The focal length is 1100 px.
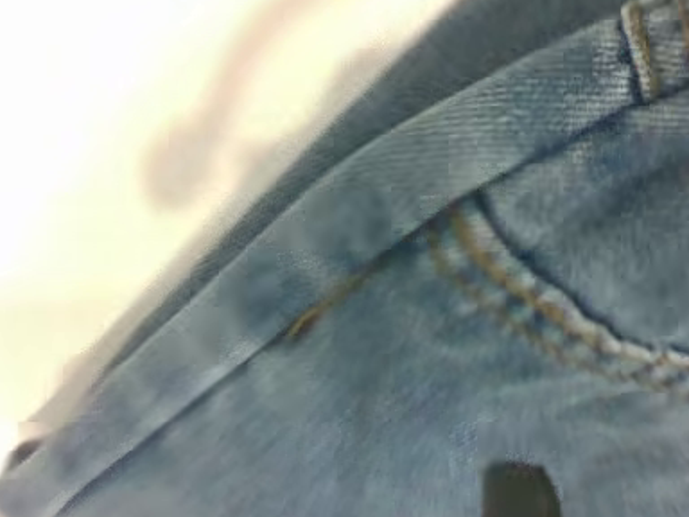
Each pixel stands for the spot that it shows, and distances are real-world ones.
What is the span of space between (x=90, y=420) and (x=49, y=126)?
2.54 inches

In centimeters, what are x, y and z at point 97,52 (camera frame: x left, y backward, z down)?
(5.1, -23.2, -4.2)

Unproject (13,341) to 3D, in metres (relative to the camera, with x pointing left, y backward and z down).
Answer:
(0.073, -0.247, 0.019)

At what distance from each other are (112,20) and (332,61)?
4.6 cm

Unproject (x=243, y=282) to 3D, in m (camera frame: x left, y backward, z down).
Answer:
(0.022, -0.236, 0.005)

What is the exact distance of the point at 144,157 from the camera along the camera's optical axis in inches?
9.28

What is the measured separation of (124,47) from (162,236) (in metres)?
0.040

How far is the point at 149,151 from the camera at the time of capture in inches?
9.27

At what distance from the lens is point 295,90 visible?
23.0 cm

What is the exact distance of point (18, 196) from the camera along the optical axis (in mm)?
240

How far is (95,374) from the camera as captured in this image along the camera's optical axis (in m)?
0.247

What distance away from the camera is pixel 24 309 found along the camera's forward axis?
24.5cm

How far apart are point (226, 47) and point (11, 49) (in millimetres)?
44

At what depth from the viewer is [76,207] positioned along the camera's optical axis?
0.239m

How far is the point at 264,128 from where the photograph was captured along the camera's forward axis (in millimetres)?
232

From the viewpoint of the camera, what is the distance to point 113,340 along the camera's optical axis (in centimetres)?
24.5

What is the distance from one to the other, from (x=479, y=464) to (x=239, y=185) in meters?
0.080

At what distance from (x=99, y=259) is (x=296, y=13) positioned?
6.8cm
